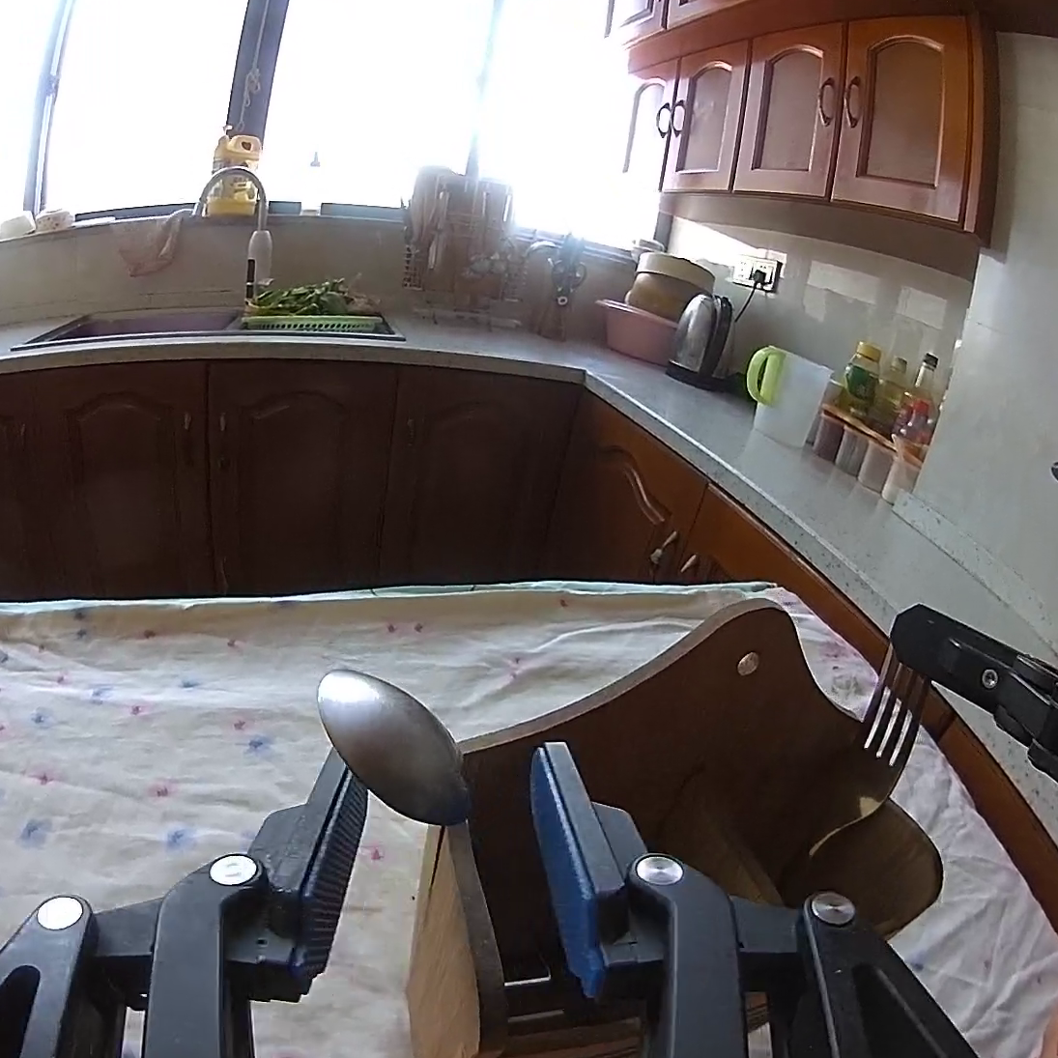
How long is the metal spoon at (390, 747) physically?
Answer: 3.5cm.
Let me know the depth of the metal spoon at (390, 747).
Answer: 9.6cm.
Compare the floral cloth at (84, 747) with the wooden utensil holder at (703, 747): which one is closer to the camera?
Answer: The wooden utensil holder.
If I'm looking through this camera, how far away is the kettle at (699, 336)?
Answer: 114.0cm.
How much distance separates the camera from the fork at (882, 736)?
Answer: 14.5cm.
